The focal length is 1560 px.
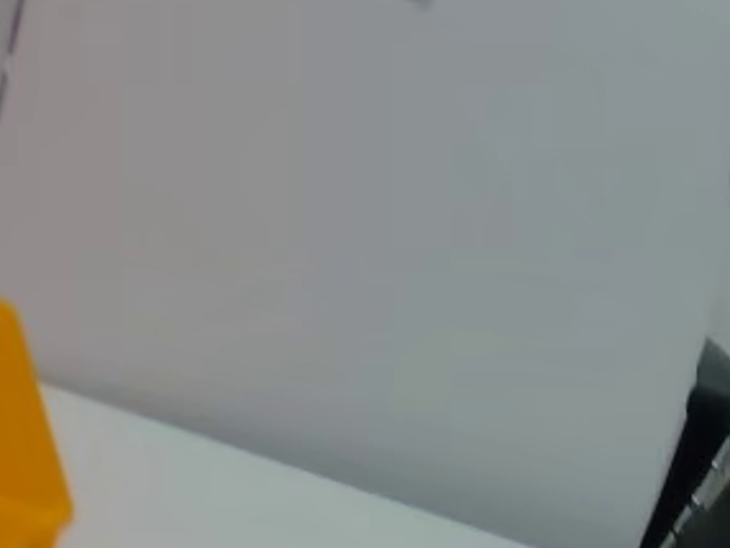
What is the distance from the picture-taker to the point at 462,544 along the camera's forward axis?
0.776 m

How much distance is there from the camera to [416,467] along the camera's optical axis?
0.861 meters

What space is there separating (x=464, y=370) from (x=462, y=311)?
33 millimetres

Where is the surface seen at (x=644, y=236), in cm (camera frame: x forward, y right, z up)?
(82.4, 14.8, 2.0)

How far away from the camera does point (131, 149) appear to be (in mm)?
859

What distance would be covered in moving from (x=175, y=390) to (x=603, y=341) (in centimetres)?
24.0

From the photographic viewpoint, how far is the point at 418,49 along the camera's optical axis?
0.828 m

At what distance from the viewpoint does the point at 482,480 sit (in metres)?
0.857

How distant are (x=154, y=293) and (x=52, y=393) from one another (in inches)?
3.06

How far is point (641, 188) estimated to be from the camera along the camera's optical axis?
2.692ft

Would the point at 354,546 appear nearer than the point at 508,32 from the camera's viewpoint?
Yes

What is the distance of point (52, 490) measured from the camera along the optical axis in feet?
1.650

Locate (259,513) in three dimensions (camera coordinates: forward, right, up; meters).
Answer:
(0.745, -0.050, -0.115)

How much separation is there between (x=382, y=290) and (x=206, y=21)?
0.170 m

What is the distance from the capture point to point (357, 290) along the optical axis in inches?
33.53

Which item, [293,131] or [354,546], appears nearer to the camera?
[354,546]

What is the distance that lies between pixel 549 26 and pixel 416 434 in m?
0.231

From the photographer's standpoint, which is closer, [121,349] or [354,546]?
[354,546]

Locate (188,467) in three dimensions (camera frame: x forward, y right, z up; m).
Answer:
(0.782, -0.089, -0.097)

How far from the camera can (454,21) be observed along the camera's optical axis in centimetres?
82.3

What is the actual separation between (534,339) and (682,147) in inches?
5.05
